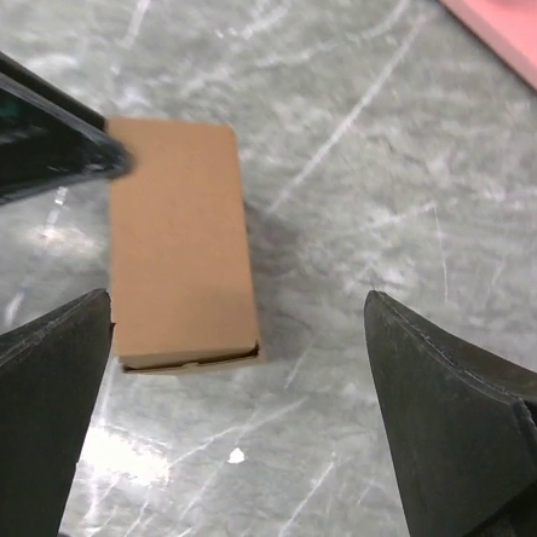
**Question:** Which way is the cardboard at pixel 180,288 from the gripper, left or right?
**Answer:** The answer is left.

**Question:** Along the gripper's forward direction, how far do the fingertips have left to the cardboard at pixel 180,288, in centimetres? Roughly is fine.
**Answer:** Still 3 centimetres.

